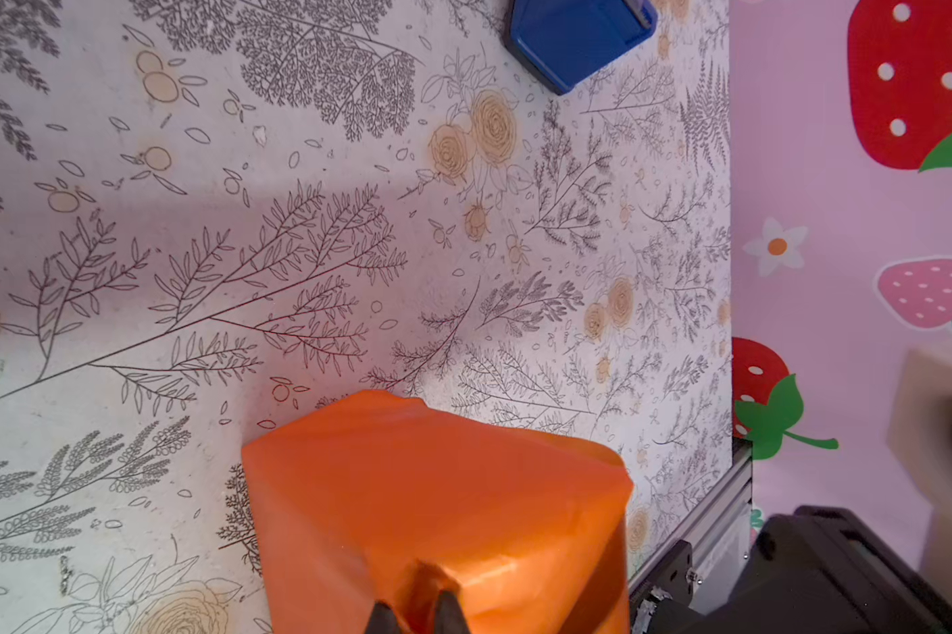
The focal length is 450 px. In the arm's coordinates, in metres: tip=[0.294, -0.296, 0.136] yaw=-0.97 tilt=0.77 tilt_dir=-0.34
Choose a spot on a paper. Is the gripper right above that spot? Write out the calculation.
Paper: pixel (435, 493)
Going straight down, the gripper lands at: (342, 547)
Offset right in the picture ≈ 0.022 m
Offset up in the picture ≈ 0.013 m
Picture right, in the arm's axes = (cos(yaw), sin(yaw)) = (cos(-0.97), sin(-0.97)) = (0.565, -0.825)
Picture up, in the arm's axes = (-sin(yaw), cos(yaw)) = (0.825, 0.565)
Move = offset right × picture right + offset up × picture up = 0.022 × (0.565, -0.825) + 0.013 × (0.825, 0.565) = (0.023, -0.011) m
Target = tip + move = (0.294, -0.296) + (0.023, -0.011) = (0.317, -0.307) m
Distance to move = √(0.023² + (-0.011)²) = 0.025 m
Lined up (within 0.02 m)? 0.025 ≥ 0.02, so no
